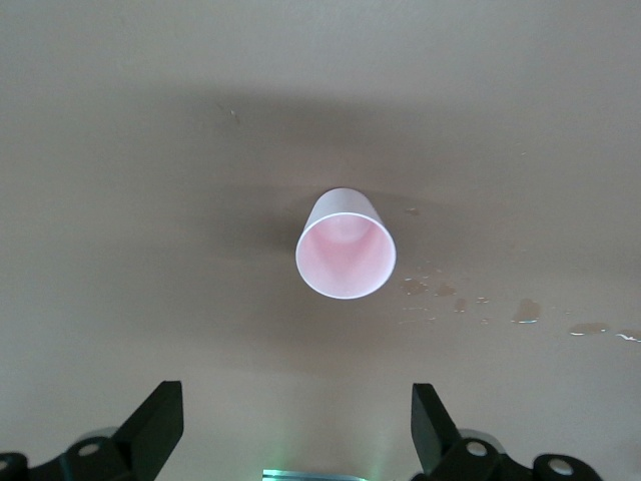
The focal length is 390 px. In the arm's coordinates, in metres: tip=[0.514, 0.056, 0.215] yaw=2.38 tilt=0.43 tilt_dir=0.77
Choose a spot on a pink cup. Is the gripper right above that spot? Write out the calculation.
Pink cup: pixel (333, 239)
Spot straight below the gripper: (313, 212)
Gap right in the picture: about 0.016 m
Gap up in the picture: about -0.046 m
Picture right, in the arm's axes = (cos(yaw), sin(yaw)) = (cos(2.38), sin(2.38)) = (-0.724, 0.690)
Picture up, in the arm's axes = (-sin(yaw), cos(yaw)) = (-0.690, -0.724)
Move = gap right * picture right + gap up * picture up = 0.016 * (-0.724, 0.690) + (-0.046) * (-0.690, -0.724) = (0.020, 0.044) m
Goal = tip + move = (0.514, 0.056) + (0.020, 0.044) = (0.534, 0.100) m
Length of the move = sqrt(0.020^2 + 0.044^2) = 0.048 m
Lined up (within 0.02 m)? 0.048 >= 0.02, so no
